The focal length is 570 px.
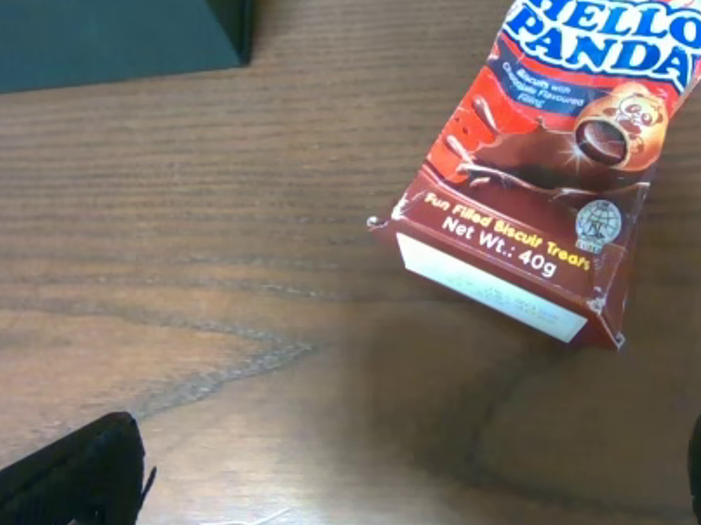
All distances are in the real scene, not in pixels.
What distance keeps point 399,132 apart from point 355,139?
0.016m

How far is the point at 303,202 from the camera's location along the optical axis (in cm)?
20.1

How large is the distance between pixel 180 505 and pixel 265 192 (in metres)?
0.104

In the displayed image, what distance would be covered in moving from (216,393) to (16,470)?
105mm

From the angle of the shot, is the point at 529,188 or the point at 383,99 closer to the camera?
the point at 529,188

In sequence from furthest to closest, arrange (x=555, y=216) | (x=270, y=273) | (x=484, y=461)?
(x=270, y=273) > (x=484, y=461) > (x=555, y=216)

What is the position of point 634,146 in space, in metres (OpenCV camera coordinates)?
(0.071, -0.029, 0.134)

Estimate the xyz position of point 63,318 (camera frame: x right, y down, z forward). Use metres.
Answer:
(-0.097, 0.019, 0.203)

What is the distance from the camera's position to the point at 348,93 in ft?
0.693

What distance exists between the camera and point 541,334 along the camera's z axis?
17.3 centimetres

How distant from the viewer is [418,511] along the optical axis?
0.164m

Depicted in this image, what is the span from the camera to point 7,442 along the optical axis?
0.631 feet

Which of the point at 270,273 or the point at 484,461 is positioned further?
the point at 270,273

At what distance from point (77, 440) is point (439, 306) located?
0.116m

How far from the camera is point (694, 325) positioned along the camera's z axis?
165mm

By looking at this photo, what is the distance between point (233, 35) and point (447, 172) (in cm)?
11.6

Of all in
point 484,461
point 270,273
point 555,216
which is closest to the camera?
point 555,216

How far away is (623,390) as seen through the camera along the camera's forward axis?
16.3 centimetres

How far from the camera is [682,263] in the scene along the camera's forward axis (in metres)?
0.171

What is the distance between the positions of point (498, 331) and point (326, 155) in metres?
0.087

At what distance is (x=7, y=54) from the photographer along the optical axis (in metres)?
0.214

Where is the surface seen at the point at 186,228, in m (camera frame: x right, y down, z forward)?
(-0.057, -0.012, 0.205)

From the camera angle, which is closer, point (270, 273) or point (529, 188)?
point (529, 188)
